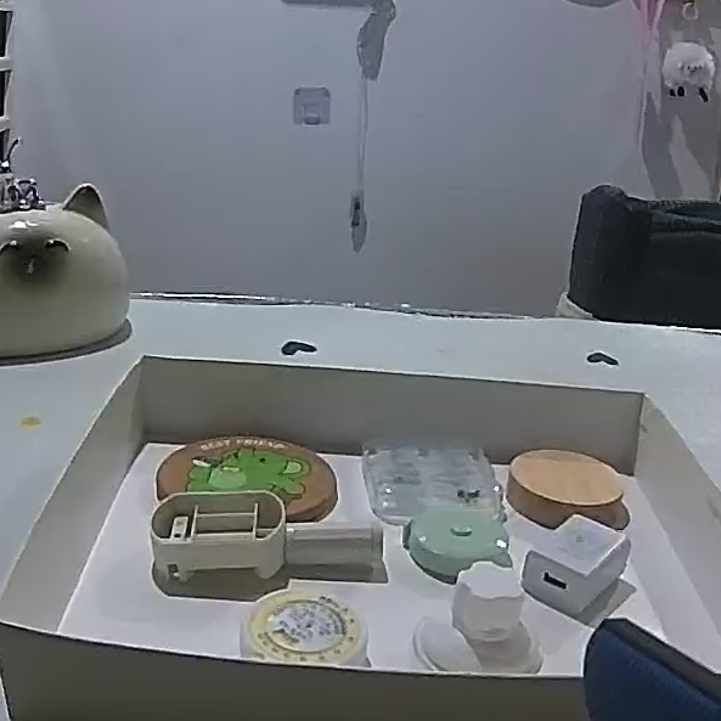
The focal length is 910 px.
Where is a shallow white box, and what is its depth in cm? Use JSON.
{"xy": [33, 562], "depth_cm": 36.3}
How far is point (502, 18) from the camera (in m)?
1.266
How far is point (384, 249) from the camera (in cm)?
141.8
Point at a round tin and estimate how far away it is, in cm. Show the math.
Location: (307, 627)
Endpoints: (245, 625), (364, 629)
Size in the image = sqrt((364 - 245)^2 + (629 - 625)^2) = 119 px
Actual size: about 4.9 cm
Distance from the camera = focal length * actual size / size in the image = 910 * 4.9 / 119 = 37.5 cm
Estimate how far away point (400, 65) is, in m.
1.307
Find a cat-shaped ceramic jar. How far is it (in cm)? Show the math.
Location: (20, 286)
Endpoints: (10, 211), (23, 360)
Size in the image = sqrt((23 - 10)^2 + (360 - 211)^2) = 150 px
Actual size: about 11.4 cm
Distance from the camera = focal length * actual size / size in the image = 910 * 11.4 / 150 = 69.2 cm
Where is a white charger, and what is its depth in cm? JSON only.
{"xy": [573, 562], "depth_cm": 41.0}
